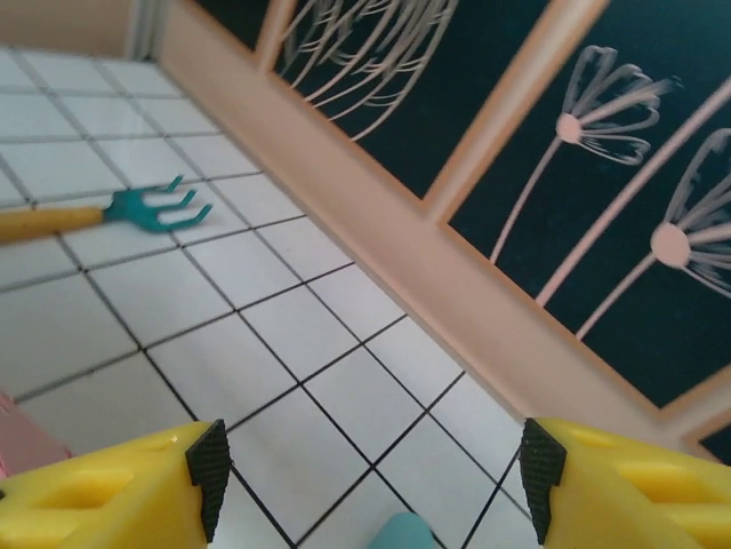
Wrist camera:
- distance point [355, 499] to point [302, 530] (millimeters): 54
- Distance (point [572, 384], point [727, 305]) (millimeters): 171
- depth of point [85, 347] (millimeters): 357
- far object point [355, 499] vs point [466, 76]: point [466, 76]
